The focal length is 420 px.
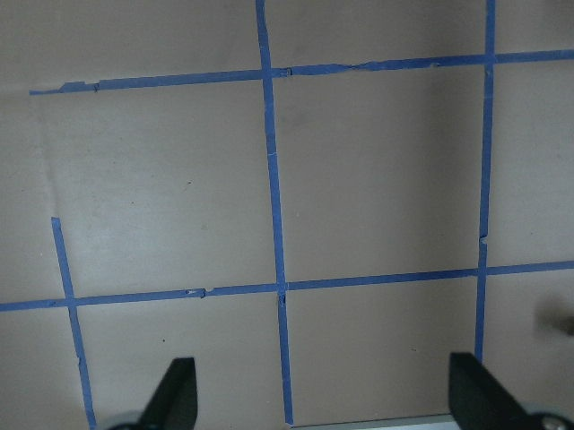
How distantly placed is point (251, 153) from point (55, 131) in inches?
8.33

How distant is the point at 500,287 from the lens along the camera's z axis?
505mm

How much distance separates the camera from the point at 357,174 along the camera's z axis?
18.46 inches

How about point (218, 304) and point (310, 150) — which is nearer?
point (310, 150)

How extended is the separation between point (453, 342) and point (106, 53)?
1.709ft

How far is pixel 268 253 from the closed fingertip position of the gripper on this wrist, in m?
0.33

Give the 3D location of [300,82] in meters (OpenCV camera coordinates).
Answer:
(0.014, -0.142, 0.444)

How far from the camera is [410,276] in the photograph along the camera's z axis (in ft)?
1.63

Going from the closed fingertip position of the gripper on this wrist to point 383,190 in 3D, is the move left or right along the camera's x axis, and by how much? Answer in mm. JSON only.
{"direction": "right", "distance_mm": 96}

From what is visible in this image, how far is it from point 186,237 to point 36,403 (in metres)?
0.29

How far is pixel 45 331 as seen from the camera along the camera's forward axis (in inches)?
19.64

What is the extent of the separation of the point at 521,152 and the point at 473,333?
0.23m

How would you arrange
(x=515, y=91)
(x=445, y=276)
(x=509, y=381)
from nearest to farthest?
(x=515, y=91), (x=445, y=276), (x=509, y=381)

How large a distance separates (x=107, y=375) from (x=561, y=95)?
2.046 ft

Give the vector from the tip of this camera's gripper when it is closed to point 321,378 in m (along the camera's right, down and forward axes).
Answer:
(0.030, 0.148, 0.367)

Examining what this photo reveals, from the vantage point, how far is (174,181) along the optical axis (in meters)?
0.46

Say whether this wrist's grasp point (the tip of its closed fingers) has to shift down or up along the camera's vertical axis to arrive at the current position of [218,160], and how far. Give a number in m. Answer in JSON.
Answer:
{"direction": "up", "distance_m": 0.119}

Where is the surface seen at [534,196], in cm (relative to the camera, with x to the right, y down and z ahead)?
(28.4, -2.3, 48.0)

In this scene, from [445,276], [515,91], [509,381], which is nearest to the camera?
[515,91]

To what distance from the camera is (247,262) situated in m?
0.49

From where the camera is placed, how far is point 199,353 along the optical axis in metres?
0.51

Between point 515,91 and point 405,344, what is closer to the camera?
point 515,91

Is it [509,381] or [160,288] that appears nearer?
[160,288]

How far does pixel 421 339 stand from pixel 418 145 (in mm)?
240

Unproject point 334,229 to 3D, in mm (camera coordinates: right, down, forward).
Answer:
(54, 16, 483)

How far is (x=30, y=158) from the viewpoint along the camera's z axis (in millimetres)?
452

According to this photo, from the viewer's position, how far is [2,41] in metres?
0.42
